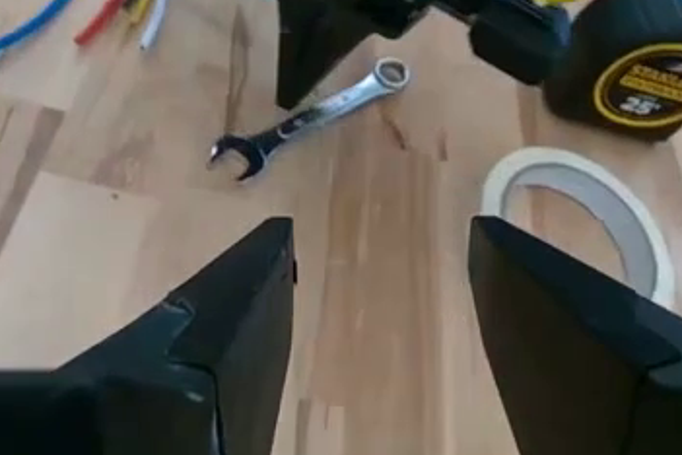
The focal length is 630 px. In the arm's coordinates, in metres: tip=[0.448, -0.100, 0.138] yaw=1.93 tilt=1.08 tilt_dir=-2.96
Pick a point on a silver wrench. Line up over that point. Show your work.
Silver wrench: at (387, 78)
Where the gripper would land: (235, 452)
Offset right in the picture: about 0.062 m
Offset up in the picture: about 0.186 m
Picture right, in the arm's axes = (cos(yaw), sin(yaw)) = (cos(1.93), sin(1.93)) = (-0.352, 0.936)
Picture up, in the arm's axes = (-sin(yaw), cos(yaw)) = (-0.936, -0.352)
Move = offset right * picture right + offset up * picture up = 0.062 * (-0.352, 0.936) + 0.186 * (-0.936, -0.352) = (-0.196, -0.007) m
Goal = tip + move = (0.448, -0.100) + (-0.196, -0.007) = (0.252, -0.107) m
Length of the move = sqrt((-0.196)^2 + (-0.007)^2) = 0.196 m
Lined up to begin with (within 0.02 m)? 0.196 >= 0.02, so no
